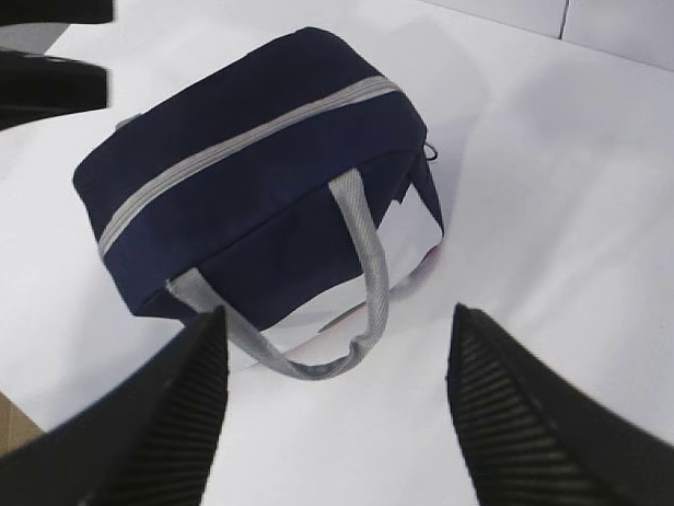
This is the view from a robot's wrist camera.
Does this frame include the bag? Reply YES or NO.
YES
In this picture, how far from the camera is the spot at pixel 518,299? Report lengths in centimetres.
47.8cm
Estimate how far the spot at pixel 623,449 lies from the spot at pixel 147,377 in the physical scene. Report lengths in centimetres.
7.0cm
